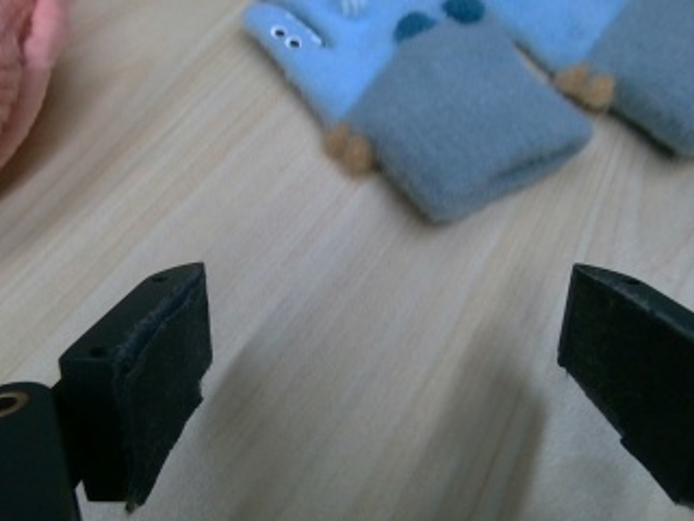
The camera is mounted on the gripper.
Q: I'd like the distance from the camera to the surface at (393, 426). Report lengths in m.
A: about 0.11 metres
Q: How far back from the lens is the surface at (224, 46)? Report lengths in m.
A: about 0.16 metres
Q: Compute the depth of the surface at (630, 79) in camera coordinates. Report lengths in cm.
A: about 14 centimetres
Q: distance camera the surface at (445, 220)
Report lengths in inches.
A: about 5 inches
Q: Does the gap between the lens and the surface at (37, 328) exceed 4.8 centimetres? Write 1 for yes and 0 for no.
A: 1
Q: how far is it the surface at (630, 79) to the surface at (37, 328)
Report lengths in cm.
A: about 18 centimetres
